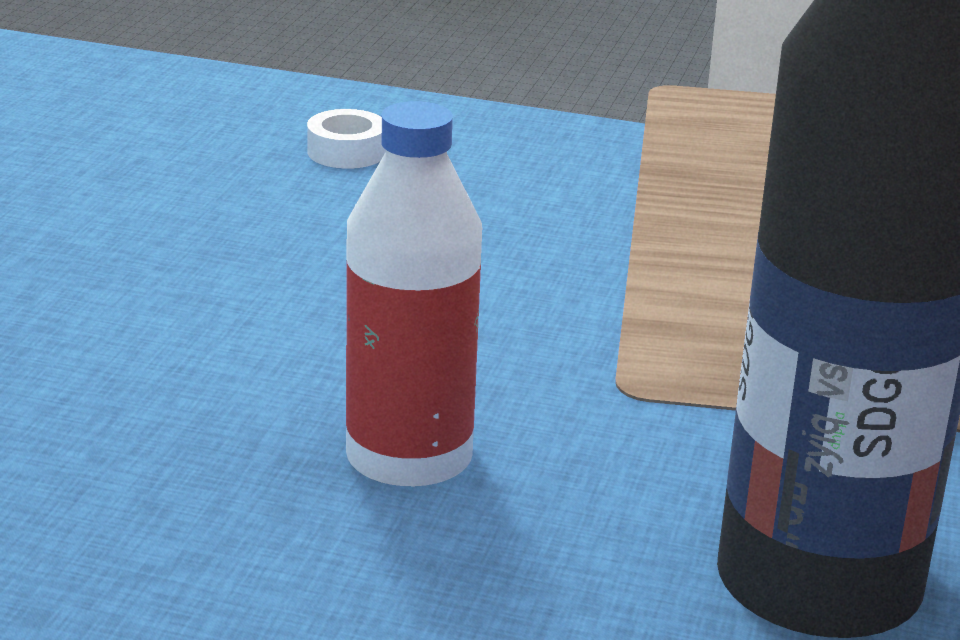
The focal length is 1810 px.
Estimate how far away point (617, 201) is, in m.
1.092
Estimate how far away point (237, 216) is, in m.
1.054
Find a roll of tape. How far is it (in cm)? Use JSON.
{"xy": [345, 138], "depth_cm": 111.1}
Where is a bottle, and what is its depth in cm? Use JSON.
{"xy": [412, 307], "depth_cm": 77.3}
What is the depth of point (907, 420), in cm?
68.6
